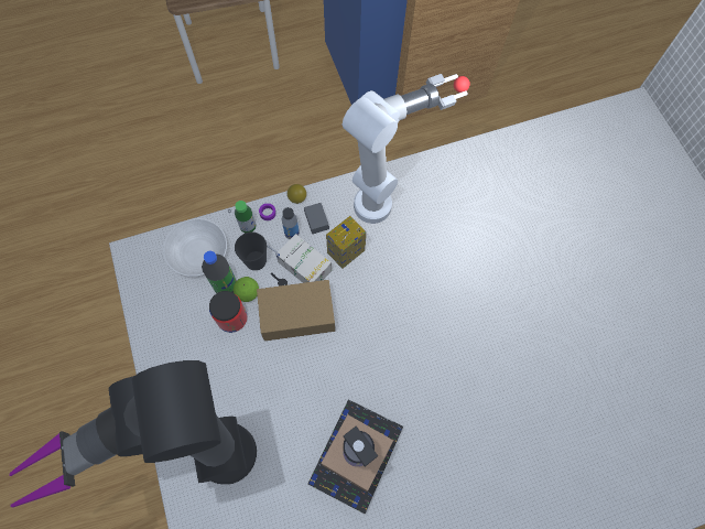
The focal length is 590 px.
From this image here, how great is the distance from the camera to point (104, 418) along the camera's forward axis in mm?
1019

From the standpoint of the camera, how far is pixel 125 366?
2329 millimetres

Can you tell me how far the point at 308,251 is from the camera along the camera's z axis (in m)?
1.580

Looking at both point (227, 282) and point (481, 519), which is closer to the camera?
point (481, 519)

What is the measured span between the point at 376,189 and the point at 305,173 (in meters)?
1.202

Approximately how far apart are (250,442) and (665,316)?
1.143m

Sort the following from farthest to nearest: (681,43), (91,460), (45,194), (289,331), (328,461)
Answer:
(45,194) > (681,43) > (289,331) > (328,461) > (91,460)

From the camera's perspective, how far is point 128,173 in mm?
2659

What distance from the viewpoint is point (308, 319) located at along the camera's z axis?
1.490 metres

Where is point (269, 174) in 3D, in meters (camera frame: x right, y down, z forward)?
(-0.377, -0.407, 2.666)

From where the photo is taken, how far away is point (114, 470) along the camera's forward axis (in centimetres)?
218.3

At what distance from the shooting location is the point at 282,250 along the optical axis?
158.0 cm

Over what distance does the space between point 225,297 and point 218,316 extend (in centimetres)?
5.3

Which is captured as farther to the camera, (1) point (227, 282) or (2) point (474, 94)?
(2) point (474, 94)

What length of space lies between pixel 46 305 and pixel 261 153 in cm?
111.9

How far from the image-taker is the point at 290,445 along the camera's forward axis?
1449 millimetres

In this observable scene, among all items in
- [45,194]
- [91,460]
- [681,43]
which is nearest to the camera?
[91,460]

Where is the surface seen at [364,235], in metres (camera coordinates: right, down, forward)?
(0.030, -0.077, 1.540)

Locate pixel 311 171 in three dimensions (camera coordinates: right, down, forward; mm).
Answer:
(-188, -424, 2675)

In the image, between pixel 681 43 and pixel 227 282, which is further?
pixel 681 43

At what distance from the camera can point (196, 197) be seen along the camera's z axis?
8.585 feet

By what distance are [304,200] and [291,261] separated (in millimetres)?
214

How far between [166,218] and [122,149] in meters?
0.431
